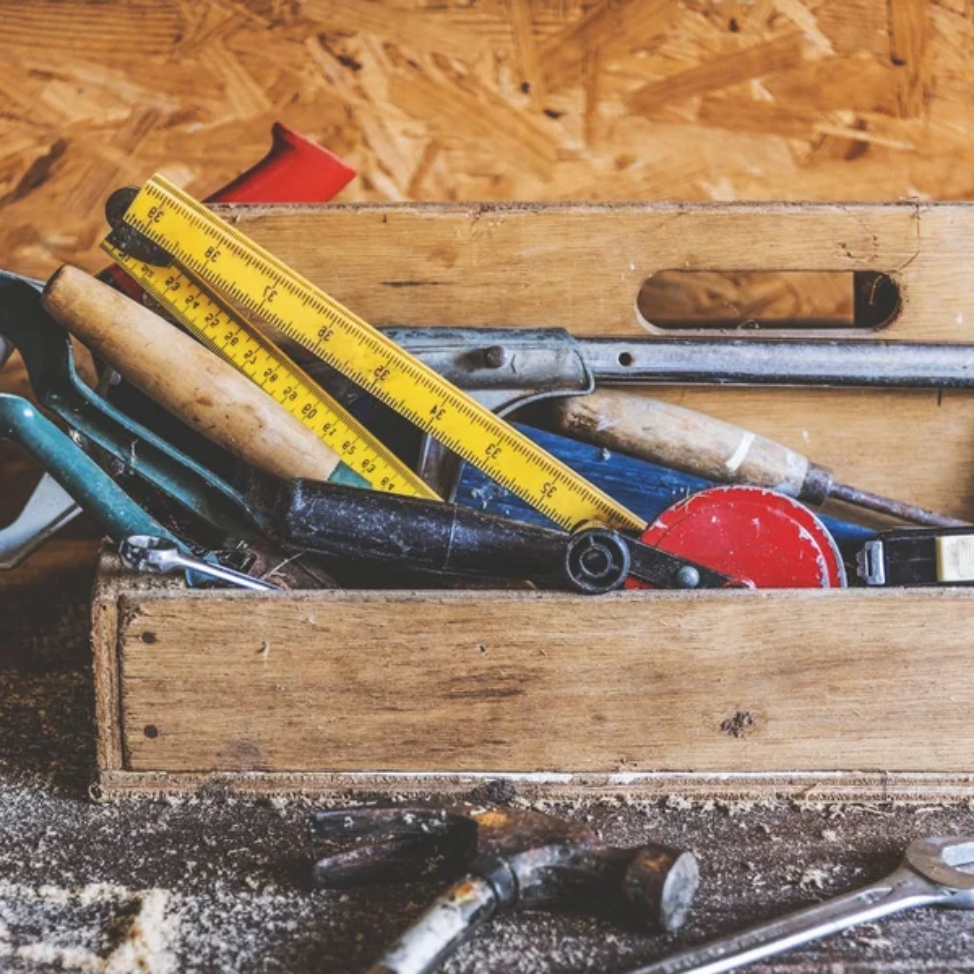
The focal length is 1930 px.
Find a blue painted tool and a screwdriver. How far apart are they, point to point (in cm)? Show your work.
Blue painted tool: at (616, 482), depth ~ 75.4 cm
Screwdriver: at (706, 448), depth ~ 74.6 cm
Gap across the image ~ 3.7 cm
Depth gap = 75.4 - 74.6 = 0.8 cm
Straight-line distance = sqrt(gap across the image**2 + depth gap**2) = sqrt(3.7**2 + 0.8**2) = 3.8 cm
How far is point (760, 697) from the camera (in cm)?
66.5
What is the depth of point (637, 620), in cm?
65.8
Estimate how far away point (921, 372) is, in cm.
76.2
